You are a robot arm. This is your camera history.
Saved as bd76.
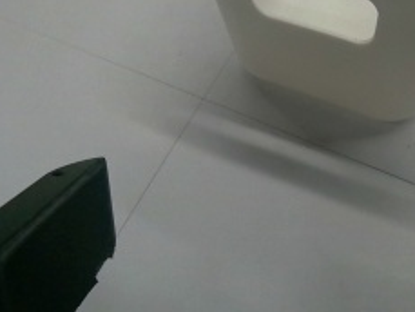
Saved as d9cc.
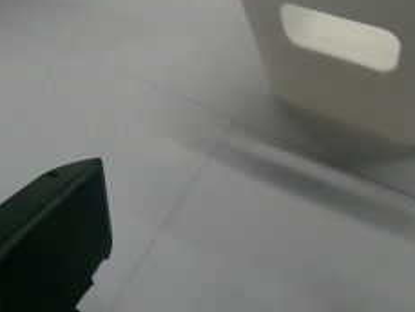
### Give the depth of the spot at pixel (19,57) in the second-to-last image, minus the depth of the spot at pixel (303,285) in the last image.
7.0 cm

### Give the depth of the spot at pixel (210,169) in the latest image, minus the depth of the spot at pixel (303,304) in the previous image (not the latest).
4.6 cm

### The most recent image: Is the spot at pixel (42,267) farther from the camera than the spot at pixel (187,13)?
no

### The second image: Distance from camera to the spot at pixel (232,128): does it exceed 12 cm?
yes

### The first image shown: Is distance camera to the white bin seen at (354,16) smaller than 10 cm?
no

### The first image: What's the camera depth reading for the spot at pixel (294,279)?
roughly 14.6 cm

